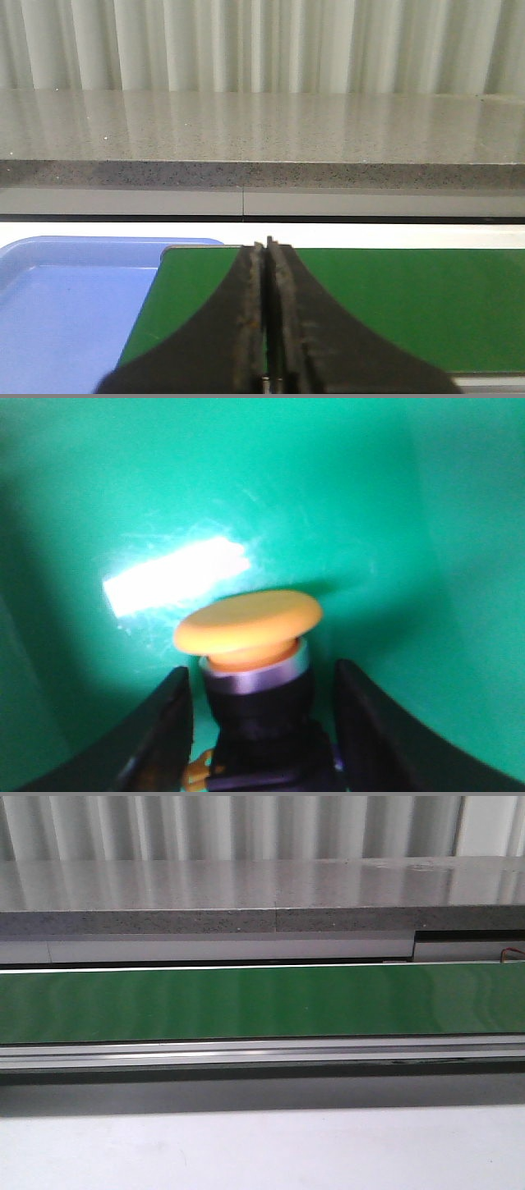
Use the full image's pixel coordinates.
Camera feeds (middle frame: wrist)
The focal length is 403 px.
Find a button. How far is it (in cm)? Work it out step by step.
Position in the image: (250, 623)
Edge pixels: (175, 645), (320, 618)
Size in the image = √((320 − 175)² + (645 − 618)²) = 147 px
True size ≈ 3.8 cm
Distance from the camera = focal length × true size ÷ size in the image = 403 × 3.8 ÷ 147 = 10.4 cm
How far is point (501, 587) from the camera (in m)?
0.123
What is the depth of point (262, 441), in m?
0.117
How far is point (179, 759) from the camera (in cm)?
7.0
